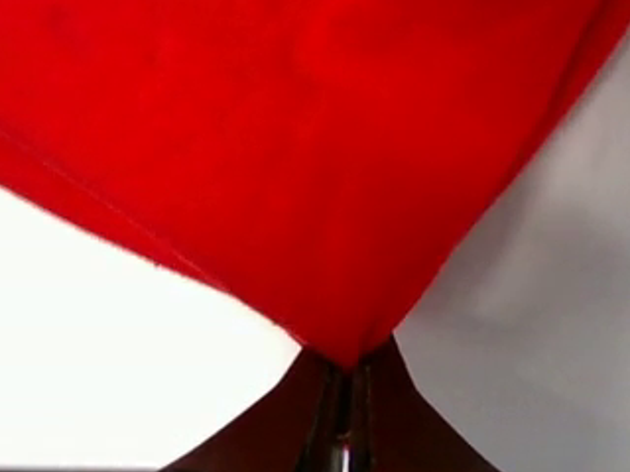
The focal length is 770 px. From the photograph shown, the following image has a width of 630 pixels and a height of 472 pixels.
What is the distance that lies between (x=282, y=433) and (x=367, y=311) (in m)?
0.06

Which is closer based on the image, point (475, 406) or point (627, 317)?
point (627, 317)

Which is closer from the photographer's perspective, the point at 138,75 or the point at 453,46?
the point at 453,46

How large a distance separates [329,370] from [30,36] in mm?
101

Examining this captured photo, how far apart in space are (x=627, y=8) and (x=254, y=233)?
0.08 meters

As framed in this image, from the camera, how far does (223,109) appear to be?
0.15 m

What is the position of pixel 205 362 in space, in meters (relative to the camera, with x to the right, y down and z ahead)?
(-0.027, 0.032, 0.195)

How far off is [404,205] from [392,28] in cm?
3.2

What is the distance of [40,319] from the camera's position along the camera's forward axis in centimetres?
21.6

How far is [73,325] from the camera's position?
0.21 meters

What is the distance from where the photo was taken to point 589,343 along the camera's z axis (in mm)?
145

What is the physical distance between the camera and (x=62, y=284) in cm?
20.6

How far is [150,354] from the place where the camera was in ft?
0.67

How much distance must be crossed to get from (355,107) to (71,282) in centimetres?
10.2

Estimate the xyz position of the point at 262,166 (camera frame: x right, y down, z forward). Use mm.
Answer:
(-10, -13, 151)

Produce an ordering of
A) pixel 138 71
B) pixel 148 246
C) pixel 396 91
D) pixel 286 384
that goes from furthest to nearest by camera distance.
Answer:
pixel 148 246, pixel 138 71, pixel 396 91, pixel 286 384

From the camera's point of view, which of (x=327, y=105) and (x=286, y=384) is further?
(x=327, y=105)

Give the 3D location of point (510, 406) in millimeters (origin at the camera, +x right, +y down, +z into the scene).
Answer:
(41, 36, 159)

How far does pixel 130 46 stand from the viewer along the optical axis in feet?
0.51

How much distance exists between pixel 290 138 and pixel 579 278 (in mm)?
60

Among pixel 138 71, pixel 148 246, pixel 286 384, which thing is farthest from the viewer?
pixel 148 246

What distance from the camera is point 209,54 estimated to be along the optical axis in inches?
5.79

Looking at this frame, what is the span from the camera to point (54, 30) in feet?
0.53
